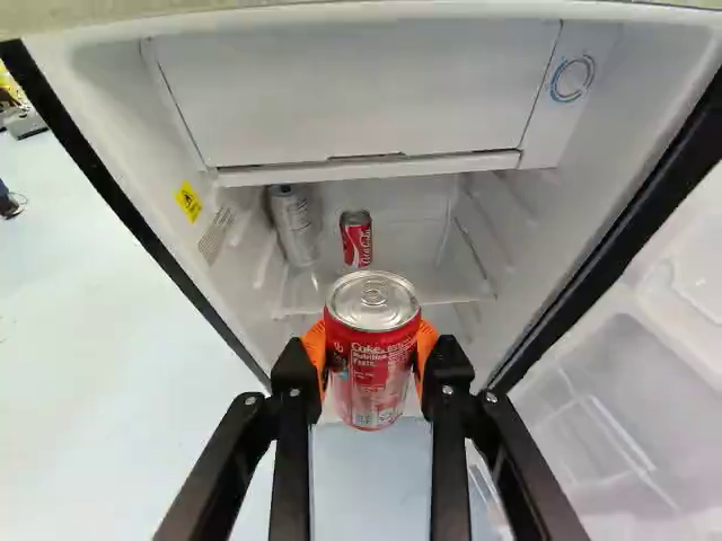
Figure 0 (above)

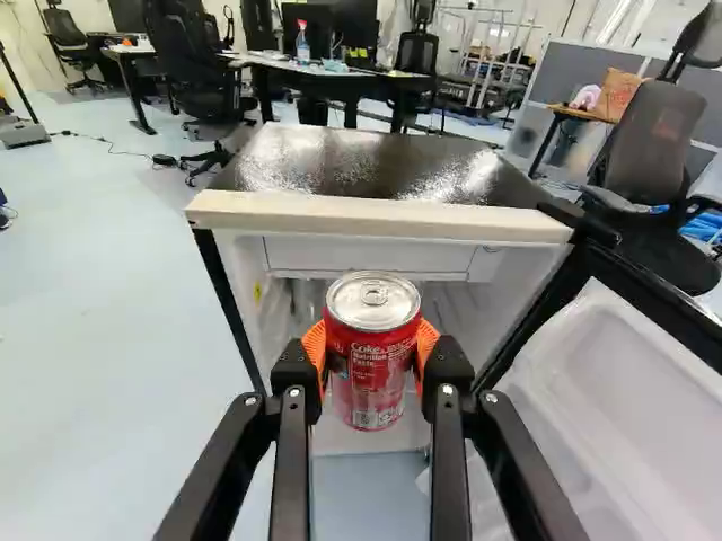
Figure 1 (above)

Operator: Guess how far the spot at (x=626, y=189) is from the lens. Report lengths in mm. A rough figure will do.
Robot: 1112
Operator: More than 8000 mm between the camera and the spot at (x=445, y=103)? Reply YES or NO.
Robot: NO.
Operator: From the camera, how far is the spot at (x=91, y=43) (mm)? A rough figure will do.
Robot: 4048
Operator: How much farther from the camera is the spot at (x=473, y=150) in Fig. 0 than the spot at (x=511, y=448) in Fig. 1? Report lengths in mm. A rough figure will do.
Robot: 188
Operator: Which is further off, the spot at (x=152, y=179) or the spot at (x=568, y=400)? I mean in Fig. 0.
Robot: spot at (x=568, y=400)
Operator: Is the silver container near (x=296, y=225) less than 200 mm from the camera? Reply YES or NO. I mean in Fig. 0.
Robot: NO.
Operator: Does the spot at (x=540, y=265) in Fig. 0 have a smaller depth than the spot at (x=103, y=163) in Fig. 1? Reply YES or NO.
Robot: YES.
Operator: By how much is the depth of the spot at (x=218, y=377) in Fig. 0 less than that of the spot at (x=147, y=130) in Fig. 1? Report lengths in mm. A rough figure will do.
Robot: 2093
